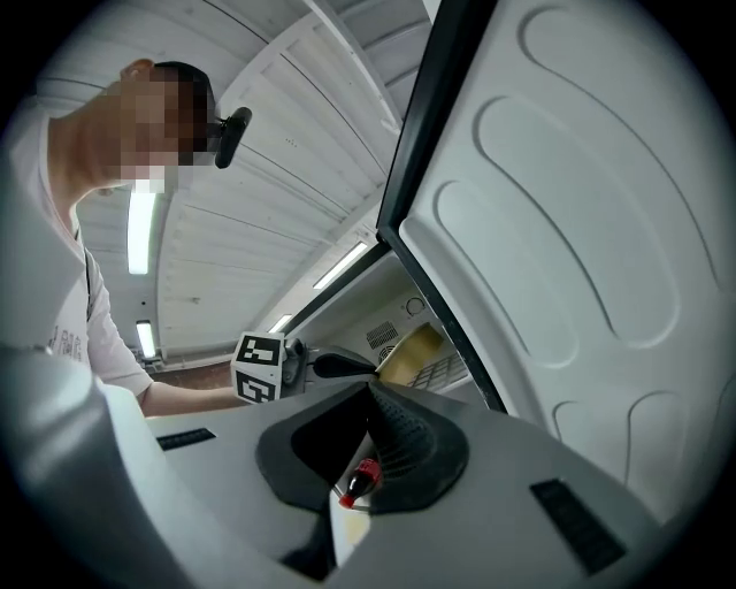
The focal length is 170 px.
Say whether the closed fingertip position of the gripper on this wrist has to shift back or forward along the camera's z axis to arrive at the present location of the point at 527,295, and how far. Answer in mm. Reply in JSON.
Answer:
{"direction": "back", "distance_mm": 25}

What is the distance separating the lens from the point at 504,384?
101 millimetres

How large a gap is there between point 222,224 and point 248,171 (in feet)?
2.076

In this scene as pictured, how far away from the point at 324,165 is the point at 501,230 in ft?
6.463

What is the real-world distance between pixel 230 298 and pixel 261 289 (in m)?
0.539

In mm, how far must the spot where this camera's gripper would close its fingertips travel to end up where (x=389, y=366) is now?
143

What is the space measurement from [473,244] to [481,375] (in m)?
0.107

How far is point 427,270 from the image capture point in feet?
0.441

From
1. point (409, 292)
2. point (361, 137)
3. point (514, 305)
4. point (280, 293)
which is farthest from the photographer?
point (280, 293)

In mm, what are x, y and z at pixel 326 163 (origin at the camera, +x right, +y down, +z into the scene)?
(-437, -1318, 1490)

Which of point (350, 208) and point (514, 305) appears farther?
point (350, 208)

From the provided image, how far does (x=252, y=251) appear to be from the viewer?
1.941 metres

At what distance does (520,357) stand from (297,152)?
190.0 centimetres

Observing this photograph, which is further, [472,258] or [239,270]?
[239,270]

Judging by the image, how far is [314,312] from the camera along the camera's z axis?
29.7cm

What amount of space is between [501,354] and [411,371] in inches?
5.91

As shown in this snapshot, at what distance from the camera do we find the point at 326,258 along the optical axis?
8.669 feet

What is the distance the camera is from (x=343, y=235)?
2.365 m

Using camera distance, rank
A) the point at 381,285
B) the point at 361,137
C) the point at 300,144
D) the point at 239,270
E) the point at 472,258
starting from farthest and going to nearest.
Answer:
the point at 239,270 > the point at 361,137 > the point at 300,144 > the point at 381,285 > the point at 472,258

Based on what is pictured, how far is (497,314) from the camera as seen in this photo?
105mm

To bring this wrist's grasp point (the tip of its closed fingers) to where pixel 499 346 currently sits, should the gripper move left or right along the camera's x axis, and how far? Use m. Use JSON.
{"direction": "right", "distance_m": 0.100}

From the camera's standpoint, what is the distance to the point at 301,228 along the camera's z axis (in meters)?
2.088

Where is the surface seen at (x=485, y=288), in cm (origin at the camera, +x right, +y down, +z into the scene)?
(8.1, -0.4, 10.8)

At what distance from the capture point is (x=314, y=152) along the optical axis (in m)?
1.317

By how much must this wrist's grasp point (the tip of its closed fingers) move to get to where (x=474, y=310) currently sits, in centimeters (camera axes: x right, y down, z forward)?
(8.3, -4.2, 0.8)

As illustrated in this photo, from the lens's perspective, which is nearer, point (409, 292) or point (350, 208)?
point (409, 292)

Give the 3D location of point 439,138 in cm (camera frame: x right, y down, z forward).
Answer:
(4.6, -10.1, 8.6)
